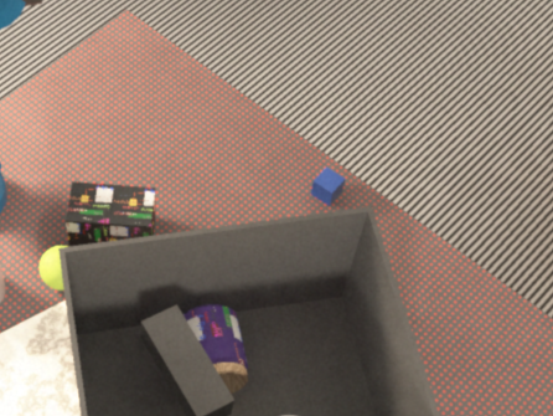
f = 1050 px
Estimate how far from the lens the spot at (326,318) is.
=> 1.50m
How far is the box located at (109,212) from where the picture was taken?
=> 1.48m
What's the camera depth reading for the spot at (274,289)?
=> 1.46m
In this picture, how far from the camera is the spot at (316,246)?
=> 1.39m
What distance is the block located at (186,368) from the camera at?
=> 1.30m
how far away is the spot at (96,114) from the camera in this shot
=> 1.68m
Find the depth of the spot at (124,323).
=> 1.45m
